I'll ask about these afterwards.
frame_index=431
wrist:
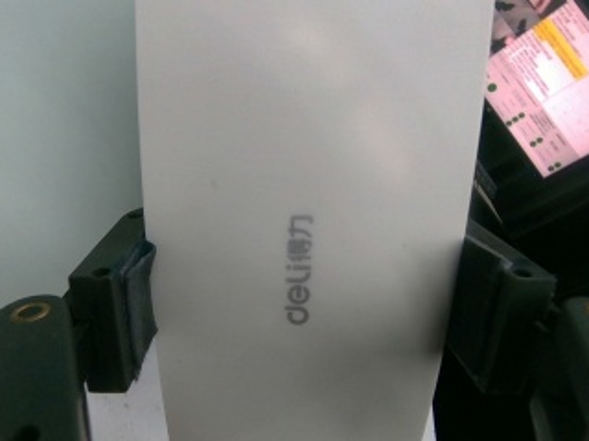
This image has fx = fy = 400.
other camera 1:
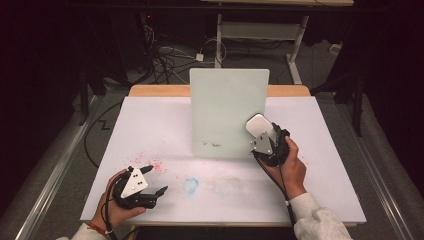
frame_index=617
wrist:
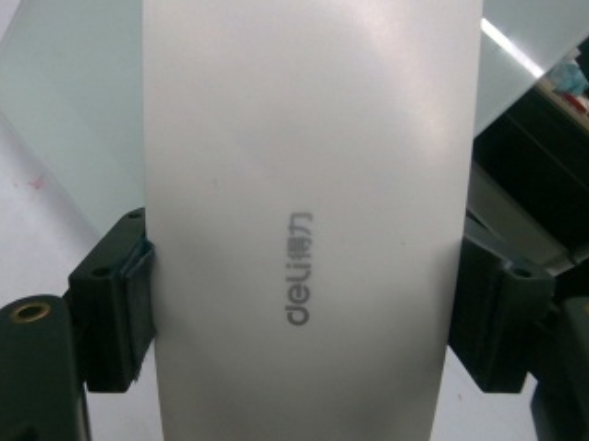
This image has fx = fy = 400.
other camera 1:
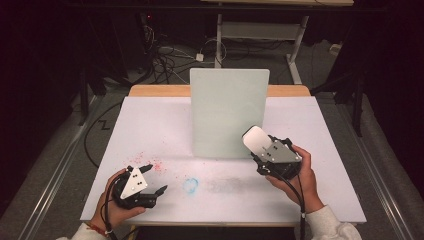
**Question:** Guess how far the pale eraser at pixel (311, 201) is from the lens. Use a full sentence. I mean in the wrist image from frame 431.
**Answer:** Seen from the camera, the pale eraser at pixel (311, 201) lies at a depth of 80 mm.

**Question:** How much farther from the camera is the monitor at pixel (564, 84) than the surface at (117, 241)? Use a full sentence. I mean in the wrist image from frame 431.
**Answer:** Along the optical axis, the monitor at pixel (564, 84) is offset behind the surface at (117, 241) by 1198 mm.

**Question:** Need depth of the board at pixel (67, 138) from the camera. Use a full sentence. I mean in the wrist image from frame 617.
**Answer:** The distance between the camera and the board at pixel (67, 138) comes out to 203 mm.

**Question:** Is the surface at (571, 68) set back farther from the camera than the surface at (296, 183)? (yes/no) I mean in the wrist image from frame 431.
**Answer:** Yes.

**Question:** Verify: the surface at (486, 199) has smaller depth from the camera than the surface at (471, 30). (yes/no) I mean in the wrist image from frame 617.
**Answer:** No.

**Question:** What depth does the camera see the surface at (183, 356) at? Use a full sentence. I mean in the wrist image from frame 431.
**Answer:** The range from the camera to the surface at (183, 356) is 88 mm.

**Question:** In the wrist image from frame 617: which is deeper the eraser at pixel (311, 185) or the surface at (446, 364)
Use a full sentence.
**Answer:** Ranking the eraser at pixel (311, 185) and the surface at (446, 364) by depth, the farther comes out as the surface at (446, 364).

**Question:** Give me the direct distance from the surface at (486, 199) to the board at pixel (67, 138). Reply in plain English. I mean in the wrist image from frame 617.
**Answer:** Straight-line distance, the surface at (486, 199) to the board at pixel (67, 138): 1509 mm.

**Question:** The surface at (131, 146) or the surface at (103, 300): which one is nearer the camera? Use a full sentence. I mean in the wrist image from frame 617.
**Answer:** Between the surface at (131, 146) and the surface at (103, 300), the one more in the foreground is the surface at (103, 300).

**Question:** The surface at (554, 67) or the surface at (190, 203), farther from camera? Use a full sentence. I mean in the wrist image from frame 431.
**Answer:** Between the surface at (554, 67) and the surface at (190, 203), the greater distance from the camera belongs to the surface at (554, 67).

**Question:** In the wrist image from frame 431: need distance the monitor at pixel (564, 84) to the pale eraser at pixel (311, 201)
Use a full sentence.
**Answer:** The pale eraser at pixel (311, 201) lies at a distance from the monitor at pixel (564, 84) of about 1499 mm.

